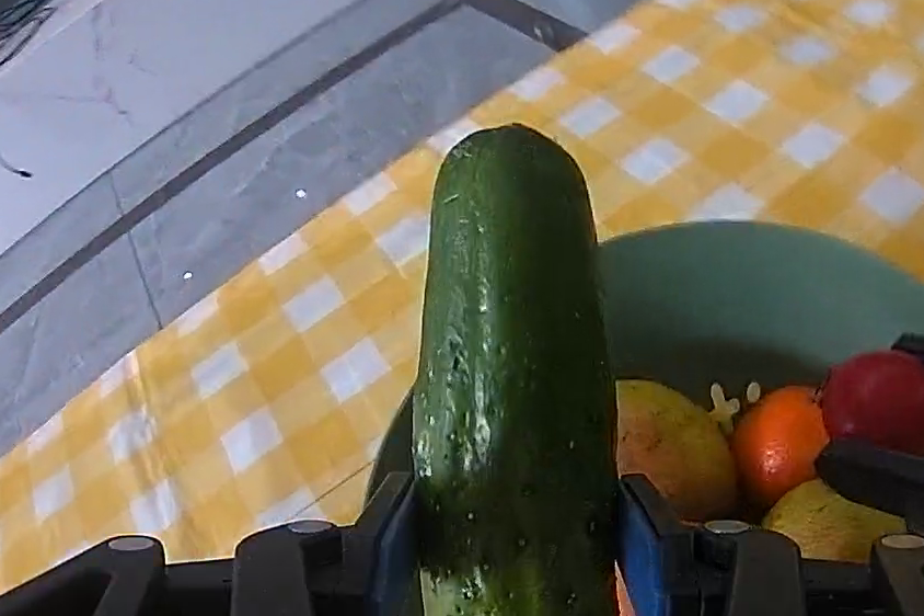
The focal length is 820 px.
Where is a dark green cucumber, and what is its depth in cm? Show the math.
Position in the image: (511, 400)
Edges: (414, 425), (615, 421)
Span in the image = √((615 - 414)² + (425 - 421)²) = 201 px
Real span ≈ 3.5 cm
Depth = focal length × real span / span in the image = 820 × 3.5 / 201 = 14.3 cm
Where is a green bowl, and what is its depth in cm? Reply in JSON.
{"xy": [713, 301], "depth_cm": 28.2}
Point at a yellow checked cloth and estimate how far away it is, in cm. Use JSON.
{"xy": [919, 73], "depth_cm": 39.9}
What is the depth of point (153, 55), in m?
1.387
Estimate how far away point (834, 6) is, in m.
0.456
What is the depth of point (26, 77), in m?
1.256
